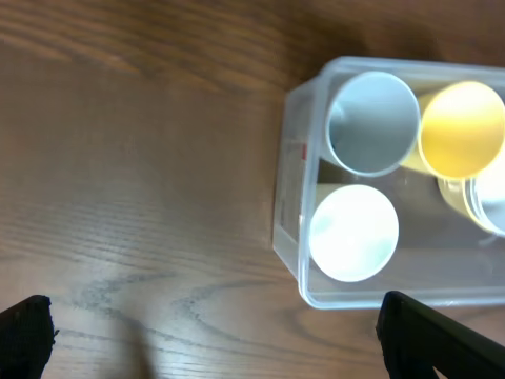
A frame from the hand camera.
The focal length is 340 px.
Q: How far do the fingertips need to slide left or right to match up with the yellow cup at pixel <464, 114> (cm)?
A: Right by 21.2 cm
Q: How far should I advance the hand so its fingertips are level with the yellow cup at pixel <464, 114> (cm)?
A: About 21.0 cm
